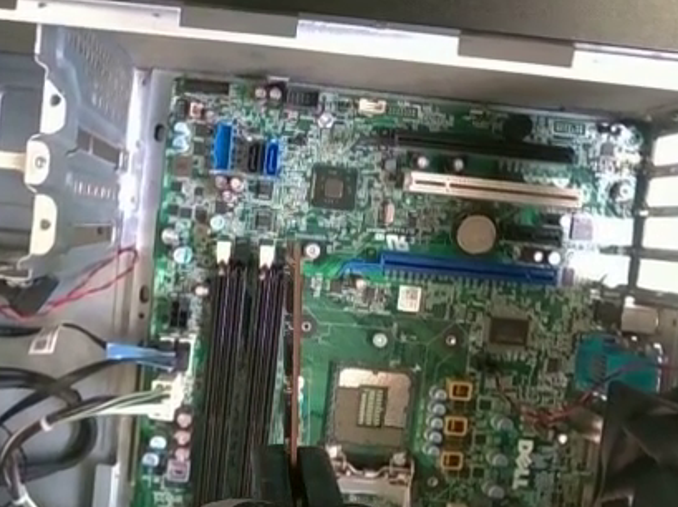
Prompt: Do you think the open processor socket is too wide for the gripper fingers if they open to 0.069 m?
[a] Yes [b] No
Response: b

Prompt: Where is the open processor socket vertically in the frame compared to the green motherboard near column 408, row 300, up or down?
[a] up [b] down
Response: b

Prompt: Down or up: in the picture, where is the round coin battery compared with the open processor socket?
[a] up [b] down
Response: a

